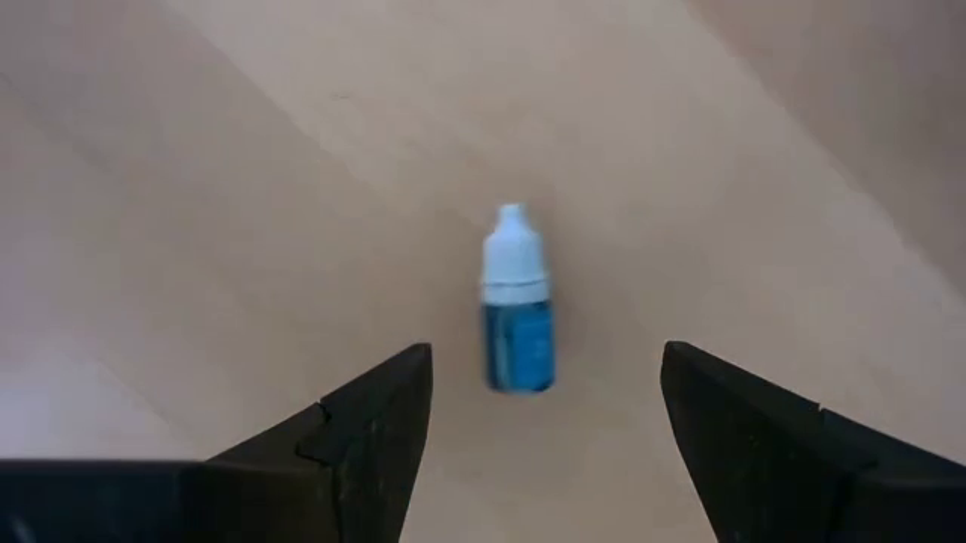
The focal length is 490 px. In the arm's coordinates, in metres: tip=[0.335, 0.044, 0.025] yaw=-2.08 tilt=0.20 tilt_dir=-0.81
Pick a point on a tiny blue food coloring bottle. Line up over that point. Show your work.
Tiny blue food coloring bottle: pixel (516, 326)
Where the gripper would land: (521, 337)
Error right in the picture ≈ -0.001 m
Error up in the picture ≈ 0.003 m
Picture right, in the arm's axes = (cos(yaw), sin(yaw)) = (cos(-2.08), sin(-2.08)) = (-0.487, -0.873)
Picture up, in the arm's axes = (-sin(yaw), cos(yaw)) = (0.873, -0.487)
Move = error right × picture right + error up × picture up = -0.001 × (-0.487, -0.873) + 0.003 × (0.873, -0.487) = (0.003, -0.001) m
Target = tip + move = (0.335, 0.044) + (0.003, -0.001) = (0.338, 0.043) m
Length of the move = √(0.003² + (-0.001)²) = 0.003 m
Lined up to begin with (within 0.02 m)? 0.003 < 0.02, so yes
